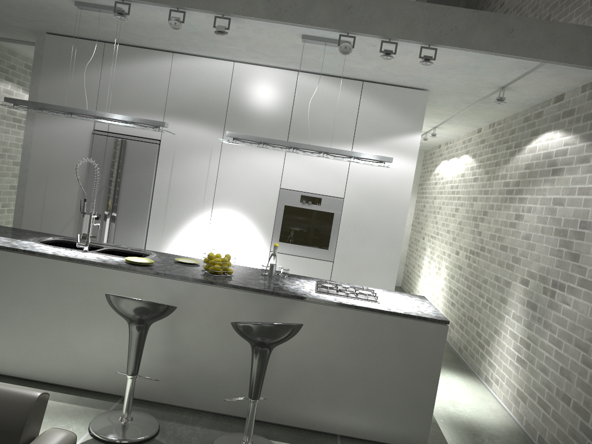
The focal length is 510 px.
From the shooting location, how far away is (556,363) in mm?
4054

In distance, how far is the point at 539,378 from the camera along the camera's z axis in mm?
4289

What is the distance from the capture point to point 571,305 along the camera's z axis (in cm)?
397

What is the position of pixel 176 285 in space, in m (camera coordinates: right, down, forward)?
(-0.87, 0.47, 3.74)

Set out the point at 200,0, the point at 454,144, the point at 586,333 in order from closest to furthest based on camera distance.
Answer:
the point at 586,333
the point at 200,0
the point at 454,144

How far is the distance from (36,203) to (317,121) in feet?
10.6

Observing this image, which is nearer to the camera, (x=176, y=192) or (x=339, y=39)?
(x=339, y=39)

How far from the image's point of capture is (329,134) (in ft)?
18.1

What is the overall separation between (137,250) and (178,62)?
87.1 inches

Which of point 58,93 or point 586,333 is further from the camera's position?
point 58,93

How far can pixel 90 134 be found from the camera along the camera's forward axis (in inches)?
222

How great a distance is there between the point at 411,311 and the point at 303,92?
2781 millimetres

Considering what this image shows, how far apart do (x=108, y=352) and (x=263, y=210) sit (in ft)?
7.68

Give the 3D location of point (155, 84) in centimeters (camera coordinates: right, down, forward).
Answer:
(-152, -149, 557)

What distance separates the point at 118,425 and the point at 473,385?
3.68 m

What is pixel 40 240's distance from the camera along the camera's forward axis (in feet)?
14.1

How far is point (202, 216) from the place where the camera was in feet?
18.4

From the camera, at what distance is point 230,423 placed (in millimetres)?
3684

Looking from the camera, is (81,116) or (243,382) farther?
(81,116)

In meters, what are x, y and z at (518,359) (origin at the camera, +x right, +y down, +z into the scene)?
(2.06, 1.28, 4.76)

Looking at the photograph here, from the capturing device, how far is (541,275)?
455 cm

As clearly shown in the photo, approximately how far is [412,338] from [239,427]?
1.39 metres

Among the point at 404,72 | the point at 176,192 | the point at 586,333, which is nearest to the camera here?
the point at 586,333
